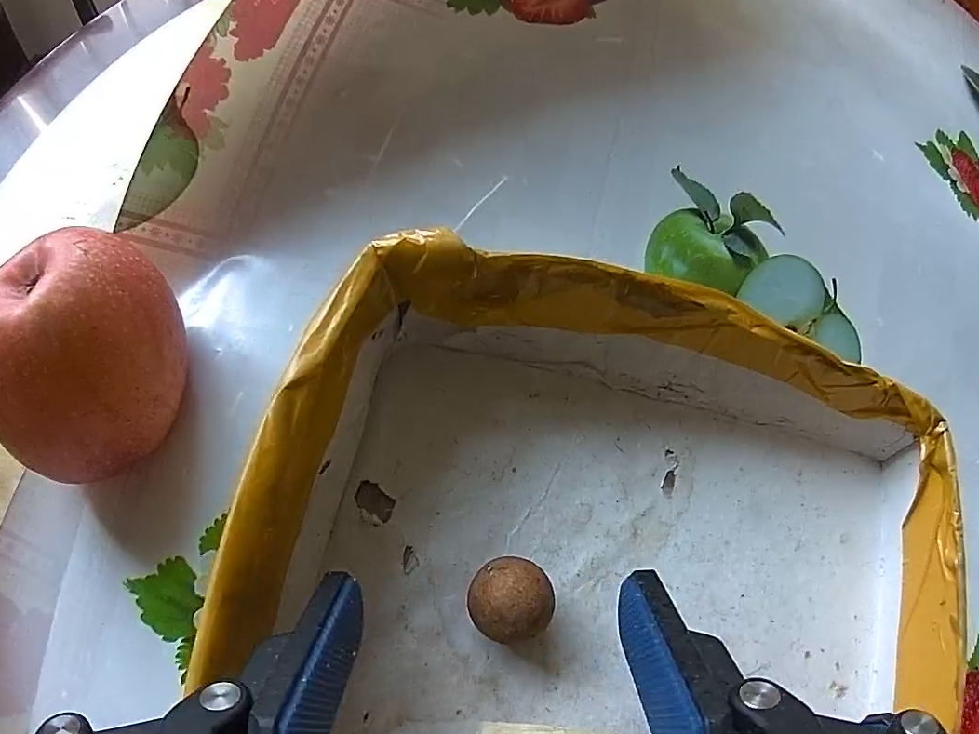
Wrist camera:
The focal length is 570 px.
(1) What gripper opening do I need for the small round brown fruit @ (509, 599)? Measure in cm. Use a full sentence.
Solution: For the small round brown fruit @ (509, 599), the width is 2.1 centimetres.
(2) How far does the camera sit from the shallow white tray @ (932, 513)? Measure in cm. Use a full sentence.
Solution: The z-distance from the camera to the shallow white tray @ (932, 513) is 13.9 centimetres.
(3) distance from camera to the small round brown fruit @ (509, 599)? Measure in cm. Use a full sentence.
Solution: From the look of it, the small round brown fruit @ (509, 599) is 12.9 centimetres from the camera.
